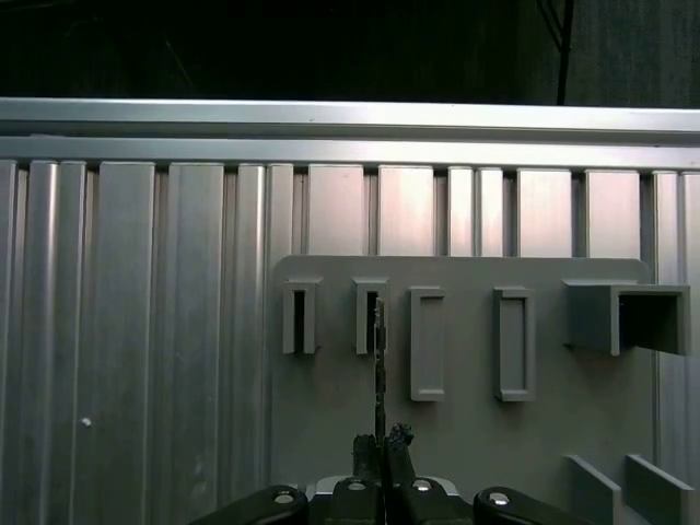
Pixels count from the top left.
Estimate the camera's range to pixel [514, 440]. Roughly is fine.
Its depth is about 23 centimeters.

Pixel [546, 137] vs pixel [63, 42]: is the first one nearer the camera? Answer yes or no.
Yes

What is the distance between the camera and pixel [465, 474]? Roughly is fine.
Depth: 23 centimeters.

